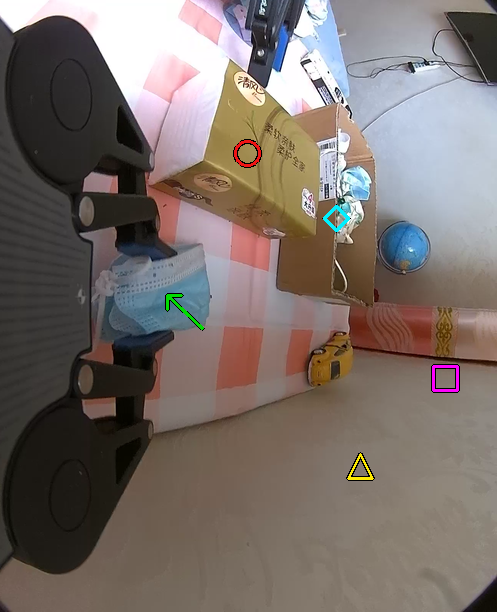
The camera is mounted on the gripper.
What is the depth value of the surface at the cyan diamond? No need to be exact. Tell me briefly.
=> 0.25 m or so.
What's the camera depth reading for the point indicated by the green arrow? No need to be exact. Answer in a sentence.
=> The depth is 0.12 m.
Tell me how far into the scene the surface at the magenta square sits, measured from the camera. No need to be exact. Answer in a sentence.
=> I'd estimate 0.44 m.
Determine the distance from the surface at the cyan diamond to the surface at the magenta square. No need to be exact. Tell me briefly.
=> About 0.45 m, straight-line.
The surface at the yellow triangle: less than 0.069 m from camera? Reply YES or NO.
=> NO
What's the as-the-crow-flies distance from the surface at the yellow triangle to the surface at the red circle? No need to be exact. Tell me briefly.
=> About 0.23 m apart.
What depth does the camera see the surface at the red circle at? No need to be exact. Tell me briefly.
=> About 0.16 m.
